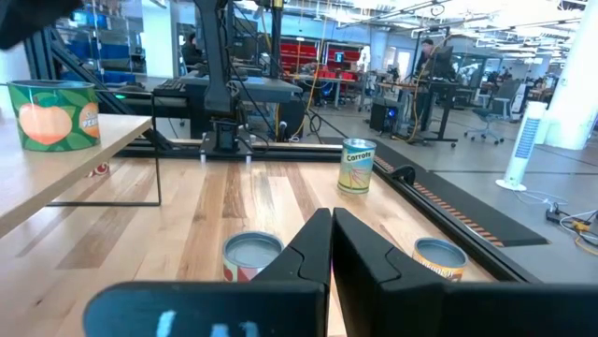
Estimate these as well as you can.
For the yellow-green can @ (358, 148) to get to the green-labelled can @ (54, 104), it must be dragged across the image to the left.
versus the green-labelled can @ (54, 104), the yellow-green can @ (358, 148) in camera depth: farther
